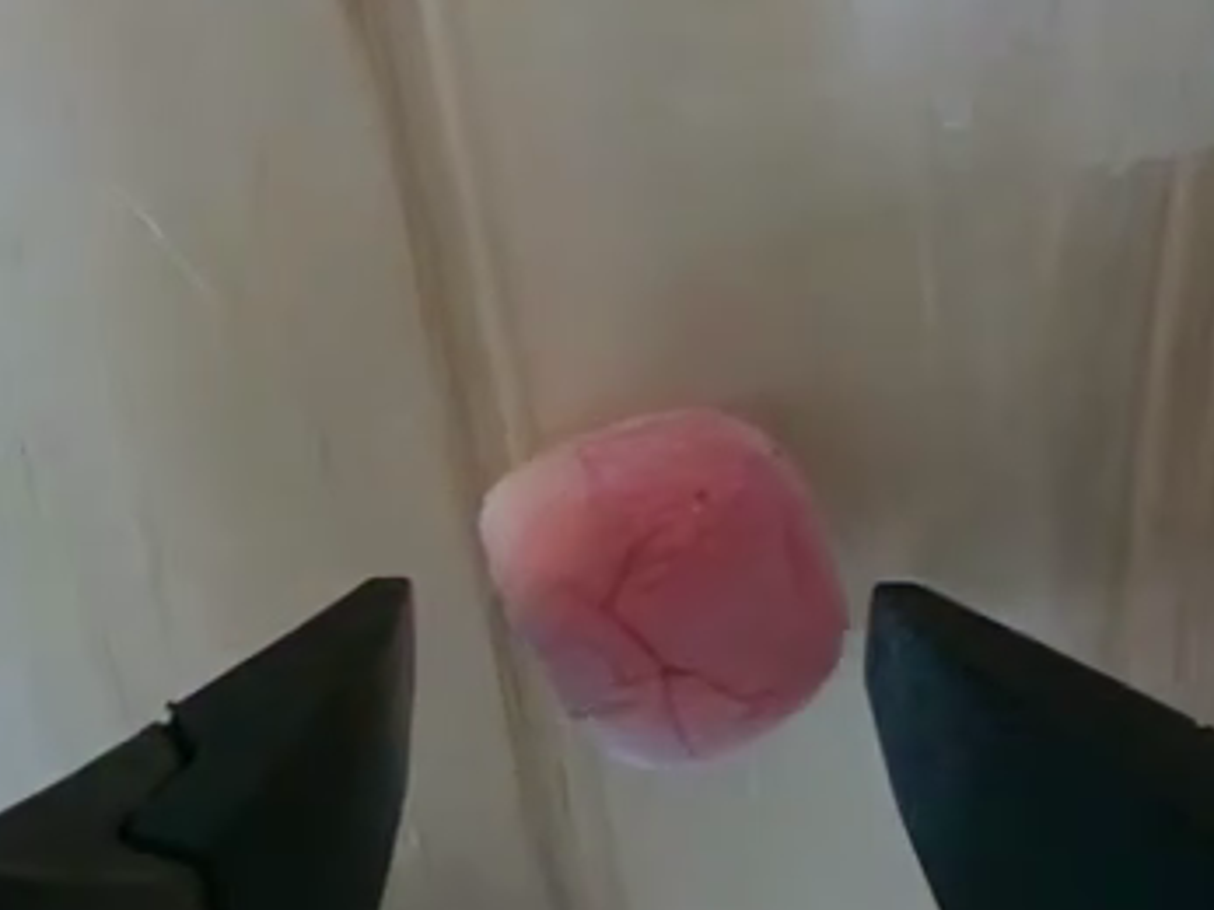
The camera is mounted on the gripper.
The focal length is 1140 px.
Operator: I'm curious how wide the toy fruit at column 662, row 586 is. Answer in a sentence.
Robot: To fit around the toy fruit at column 662, row 586, the fingers should spread 2.7cm.
